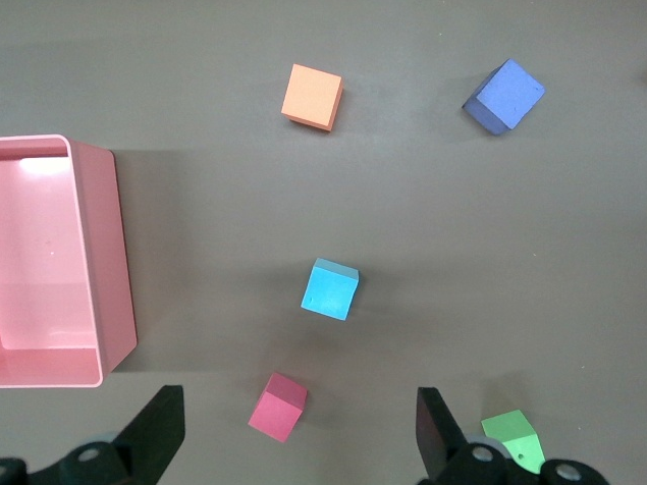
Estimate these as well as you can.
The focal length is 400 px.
camera to the surface at (190, 24) distance pls
Answer: approximately 0.536 m
Give the depth of the surface at (54, 247) relative to the camera.
Answer: approximately 0.585 m
So how far away from us is the surface at (170, 218) in this picture?
Answer: approximately 0.575 m
Quick one: depth of the surface at (299, 381)?
Answer: approximately 0.596 m
From where this photo was taken, how far away is the surface at (603, 92)?
Answer: approximately 0.513 m
